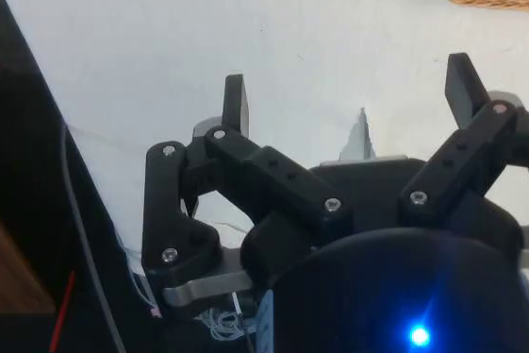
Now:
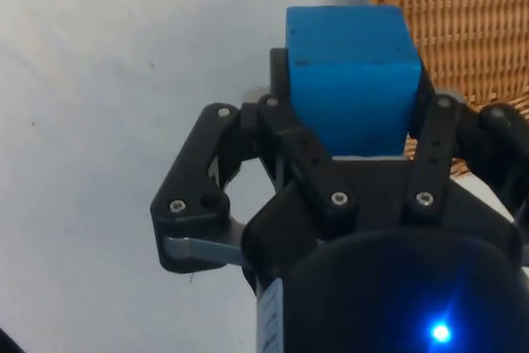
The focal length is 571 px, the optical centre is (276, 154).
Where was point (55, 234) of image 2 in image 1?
[133, 8]
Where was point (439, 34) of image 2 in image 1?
out of view
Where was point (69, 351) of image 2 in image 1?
[107, 132]
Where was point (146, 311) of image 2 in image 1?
[187, 105]
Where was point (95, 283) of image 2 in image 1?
[152, 67]
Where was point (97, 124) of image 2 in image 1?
out of view
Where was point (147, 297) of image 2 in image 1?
[193, 91]
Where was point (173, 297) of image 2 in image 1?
[214, 96]
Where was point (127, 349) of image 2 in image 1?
[159, 140]
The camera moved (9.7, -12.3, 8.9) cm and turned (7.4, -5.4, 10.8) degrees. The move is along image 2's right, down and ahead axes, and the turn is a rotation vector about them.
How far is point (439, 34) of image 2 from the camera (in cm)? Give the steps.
In image 1: out of view, so can't triangulate
Depth by eye ≈ 41.0 cm
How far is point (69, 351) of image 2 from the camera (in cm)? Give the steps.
In image 1: (107, 132)
Lens distortion: small
Without the rotation = (107, 132) rotated by (-7.4, 5.4, -10.8) degrees = (169, 232)
Disparity in y = 232 − 351 = -119 px
Pixels from centre = 232 − 154 = 78 px
Depth = (focal length × move down − pixels from centre × move ahead) ÷ disparity = (571 × (-12.3) − 78 × 8.9) ÷ (-119) = (-7023.3 − 694.2) ÷ (-119) = -7717.5 ÷ (-119) = 64.9 cm
